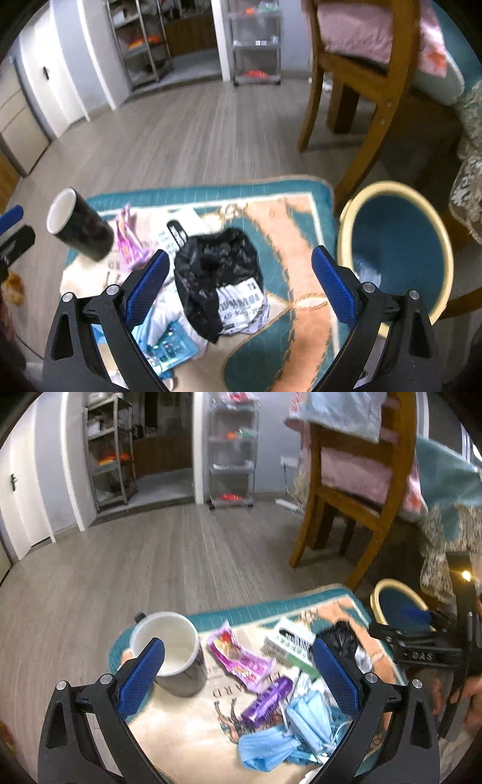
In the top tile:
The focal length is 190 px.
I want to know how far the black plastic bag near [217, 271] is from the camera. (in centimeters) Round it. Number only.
18
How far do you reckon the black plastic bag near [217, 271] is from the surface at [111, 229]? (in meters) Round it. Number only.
0.24
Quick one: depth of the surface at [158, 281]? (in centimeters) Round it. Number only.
9
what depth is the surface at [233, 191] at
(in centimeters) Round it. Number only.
31
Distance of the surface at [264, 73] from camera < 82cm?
No
